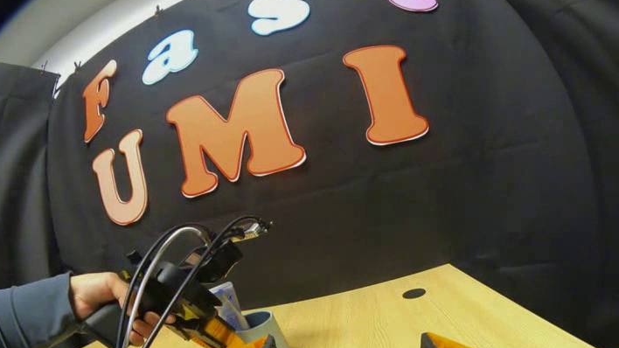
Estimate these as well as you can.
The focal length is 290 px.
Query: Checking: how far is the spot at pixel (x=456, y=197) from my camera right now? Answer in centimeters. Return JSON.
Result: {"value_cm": 59.8}
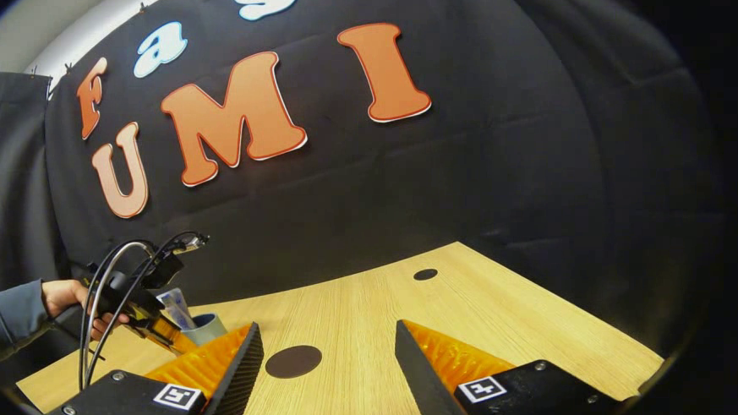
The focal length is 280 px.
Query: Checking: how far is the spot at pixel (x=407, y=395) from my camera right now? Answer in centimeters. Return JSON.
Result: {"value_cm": 22.4}
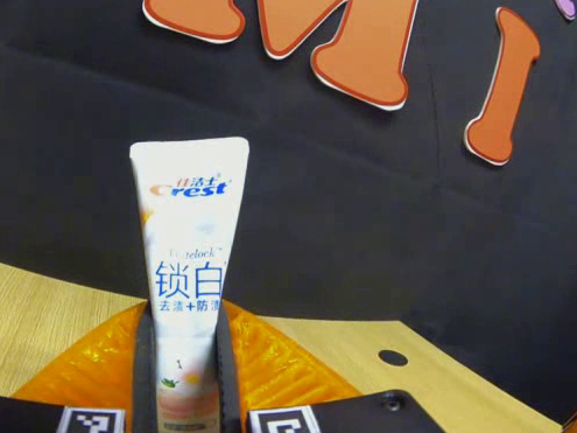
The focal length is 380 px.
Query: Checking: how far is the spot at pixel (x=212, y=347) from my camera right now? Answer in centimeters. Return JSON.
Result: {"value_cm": 12.7}
